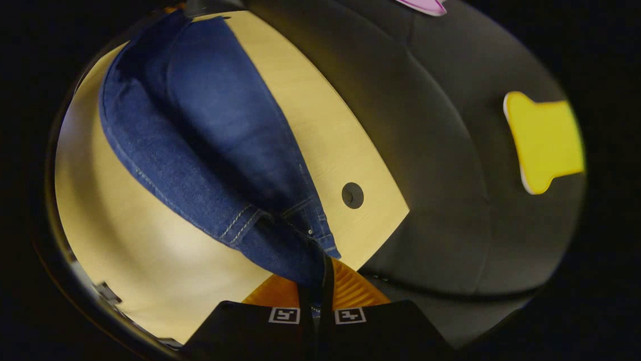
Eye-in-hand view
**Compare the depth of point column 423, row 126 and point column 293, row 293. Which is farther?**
Point column 423, row 126.

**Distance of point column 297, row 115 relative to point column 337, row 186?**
173 millimeters.

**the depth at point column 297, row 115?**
324 millimeters.

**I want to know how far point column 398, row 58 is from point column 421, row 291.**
602 millimeters.

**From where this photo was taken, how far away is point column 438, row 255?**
343 millimeters.

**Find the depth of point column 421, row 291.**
354 millimeters.

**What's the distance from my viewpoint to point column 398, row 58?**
190 millimeters.

